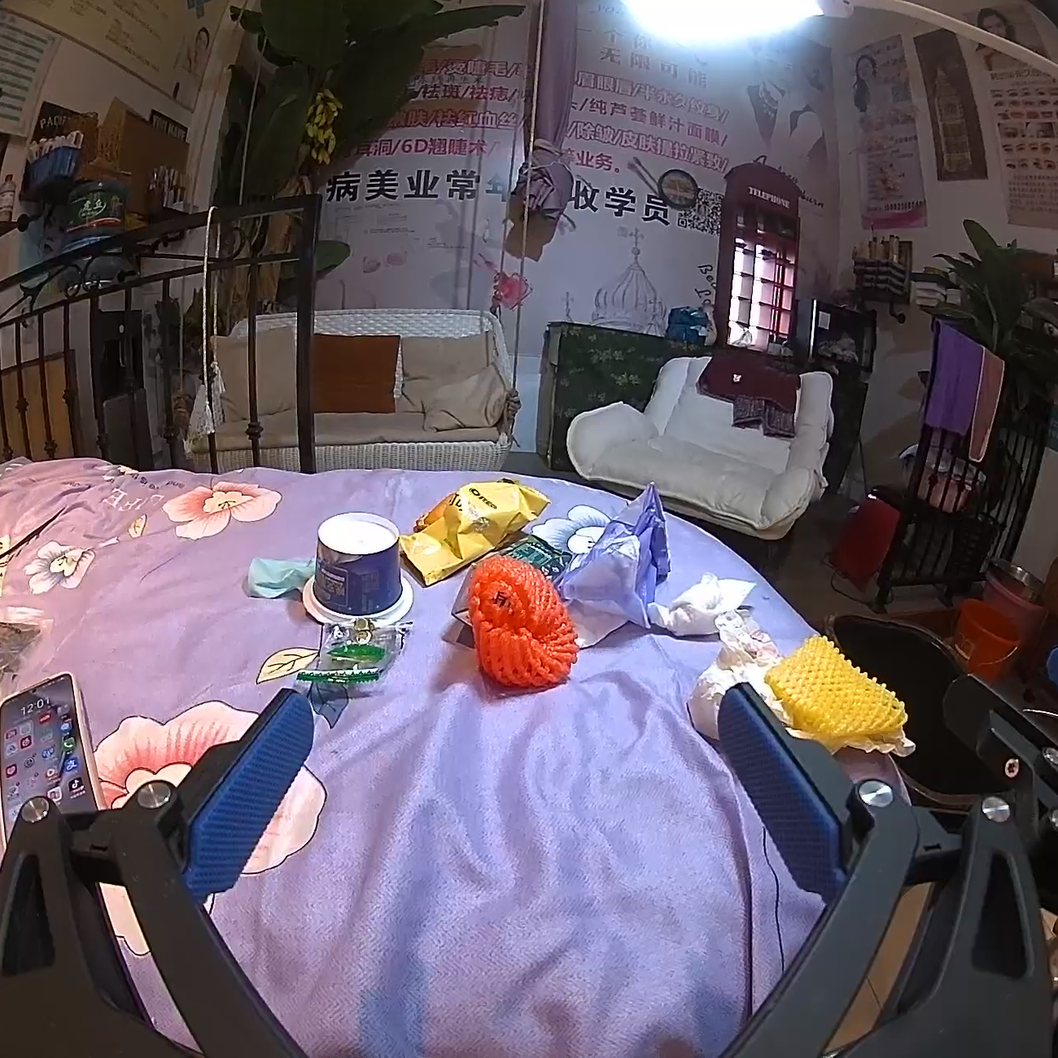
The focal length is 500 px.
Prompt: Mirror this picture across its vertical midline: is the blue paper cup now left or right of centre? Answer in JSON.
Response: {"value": "right"}

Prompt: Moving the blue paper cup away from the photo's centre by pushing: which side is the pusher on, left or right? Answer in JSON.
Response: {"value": "right"}

